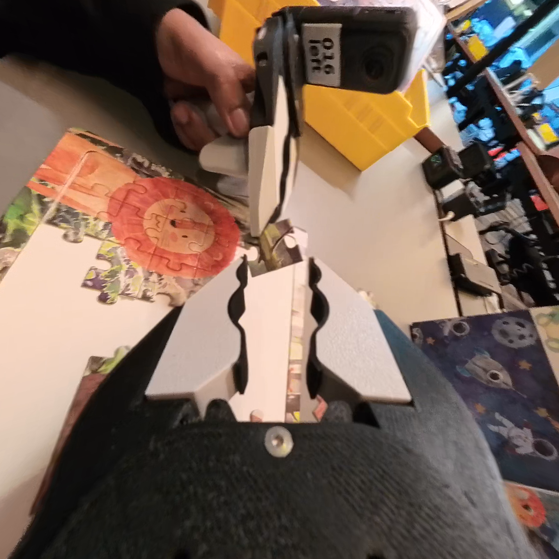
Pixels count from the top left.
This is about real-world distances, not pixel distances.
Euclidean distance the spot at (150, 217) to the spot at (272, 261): 10.9cm
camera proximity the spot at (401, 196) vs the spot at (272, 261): The spot at (272, 261)
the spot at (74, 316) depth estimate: 13.9cm
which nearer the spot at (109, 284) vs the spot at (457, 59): The spot at (109, 284)
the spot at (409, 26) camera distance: 14.9cm
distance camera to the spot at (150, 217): 18.2cm
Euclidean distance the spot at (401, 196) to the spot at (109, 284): 46.2cm
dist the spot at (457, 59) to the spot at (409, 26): 436.8cm
